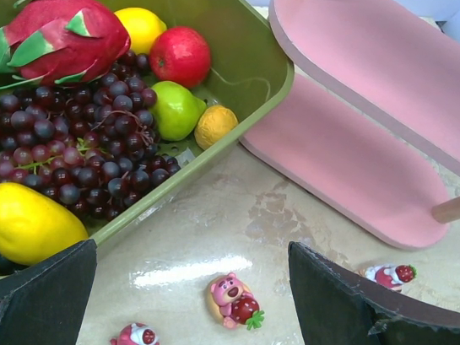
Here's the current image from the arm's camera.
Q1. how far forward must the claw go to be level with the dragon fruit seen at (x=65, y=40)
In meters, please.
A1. The gripper's remaining advance to be level with the dragon fruit seen at (x=65, y=40) is 0.244m.

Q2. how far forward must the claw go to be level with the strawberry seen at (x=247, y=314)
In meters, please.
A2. The gripper's remaining advance to be level with the strawberry seen at (x=247, y=314) is 0.056m.

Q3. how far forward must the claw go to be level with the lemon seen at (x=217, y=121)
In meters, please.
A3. The gripper's remaining advance to be level with the lemon seen at (x=217, y=121) is 0.254m.

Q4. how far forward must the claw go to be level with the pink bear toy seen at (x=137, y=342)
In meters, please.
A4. The gripper's remaining advance to be level with the pink bear toy seen at (x=137, y=342) is 0.021m.

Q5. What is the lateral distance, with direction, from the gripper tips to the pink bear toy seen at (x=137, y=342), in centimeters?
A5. Taken left-right from the claw, the pink bear toy seen at (x=137, y=342) is located 6.0cm to the left.

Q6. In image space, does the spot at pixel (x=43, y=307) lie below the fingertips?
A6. Yes.

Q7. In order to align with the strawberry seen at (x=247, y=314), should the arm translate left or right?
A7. The lateral correction needed for the strawberry seen at (x=247, y=314) is to the right.

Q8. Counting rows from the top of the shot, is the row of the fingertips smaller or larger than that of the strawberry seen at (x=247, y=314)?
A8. The row number is smaller for the fingertips.

